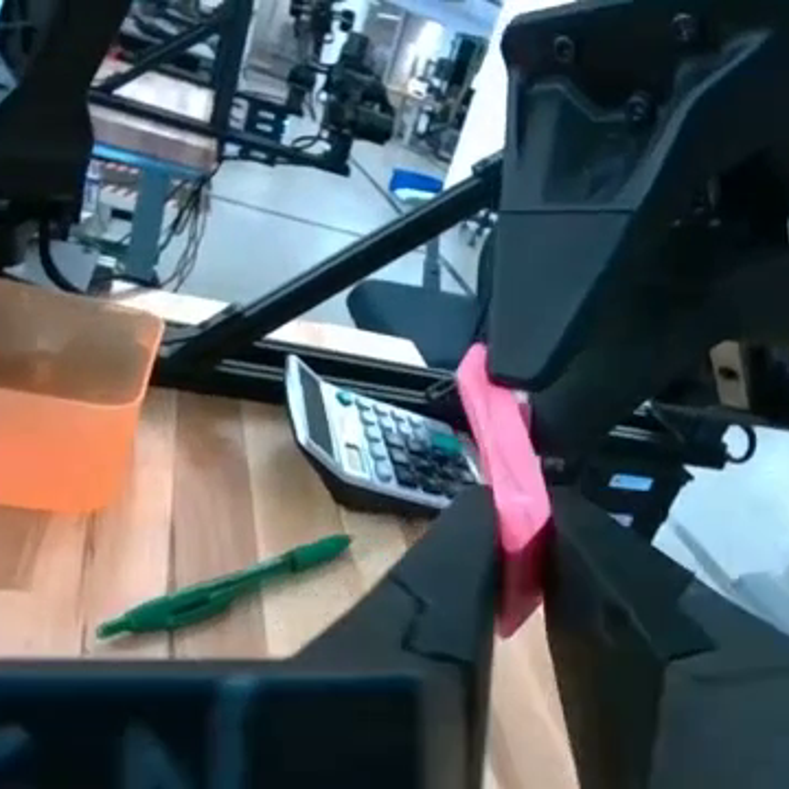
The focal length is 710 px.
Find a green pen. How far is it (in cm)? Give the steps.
Position in the image: (224, 590)
Edges: (100, 637), (347, 549)
Apparent size = √((347 - 100)² + (637 - 549)²) = 262 px
Actual size ≈ 13.5 cm
Distance from the camera = focal length × actual size / apparent size = 710 × 13.5 / 262 = 36.6 cm
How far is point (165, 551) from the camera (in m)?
0.356
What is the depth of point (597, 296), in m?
0.125
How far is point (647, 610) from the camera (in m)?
0.067
